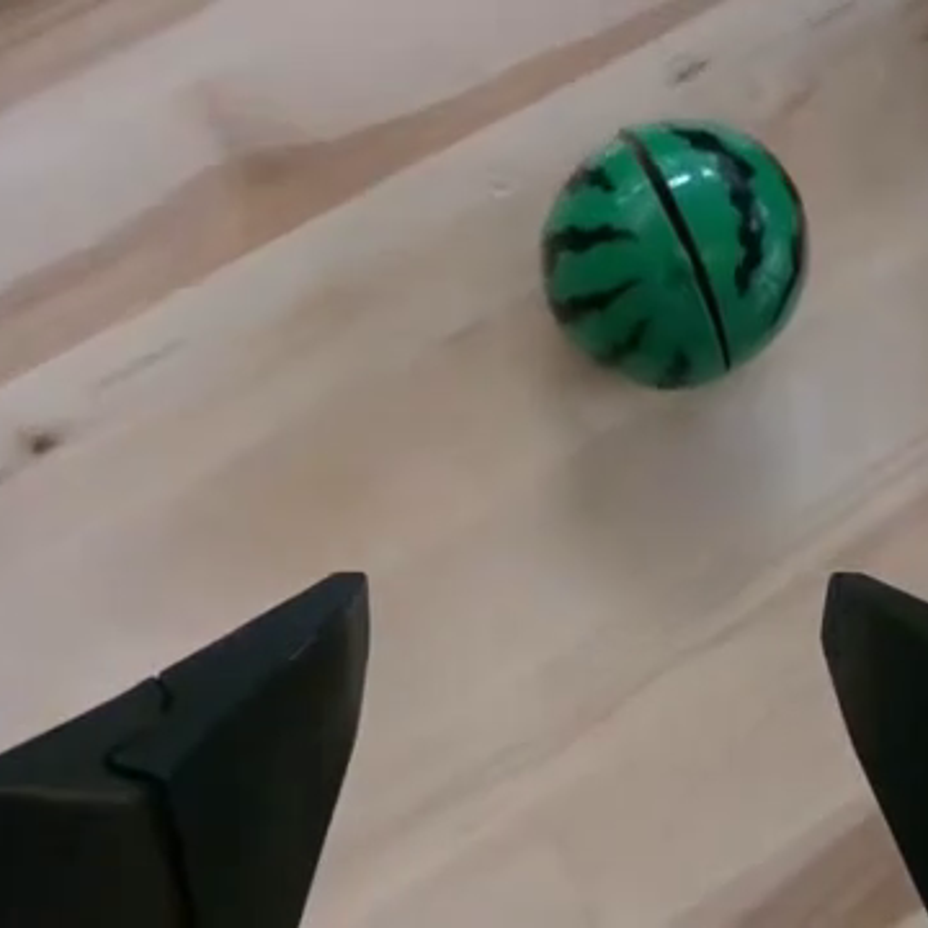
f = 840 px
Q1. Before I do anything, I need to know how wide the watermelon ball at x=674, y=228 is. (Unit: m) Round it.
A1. 0.06 m

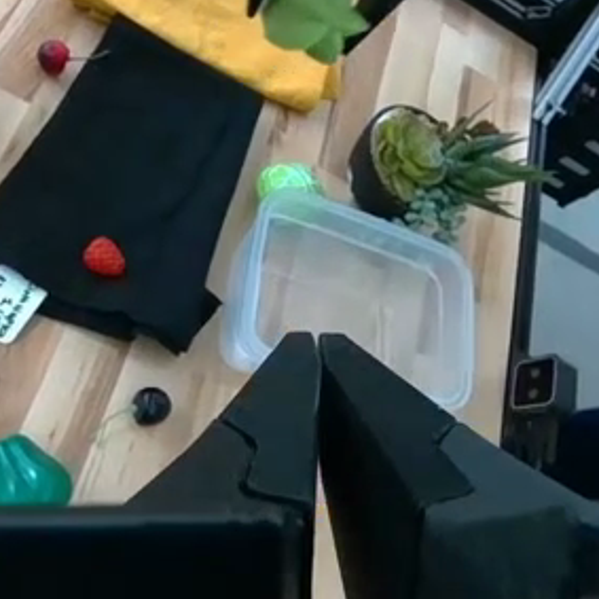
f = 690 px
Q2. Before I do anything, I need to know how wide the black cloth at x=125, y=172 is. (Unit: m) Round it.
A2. 0.15 m

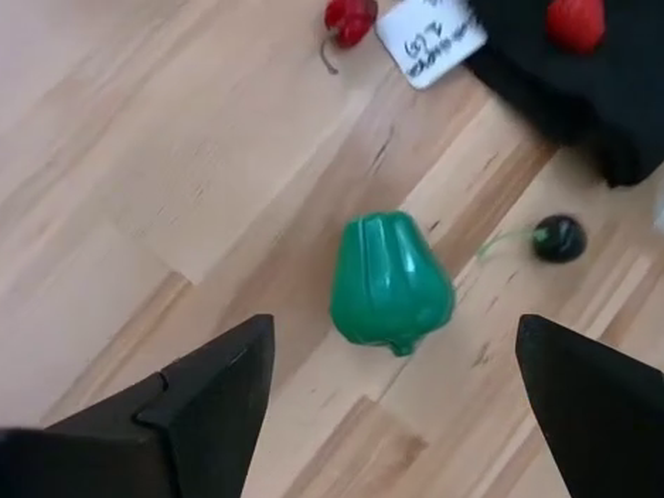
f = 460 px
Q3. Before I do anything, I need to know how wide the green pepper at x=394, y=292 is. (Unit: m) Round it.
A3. 0.05 m

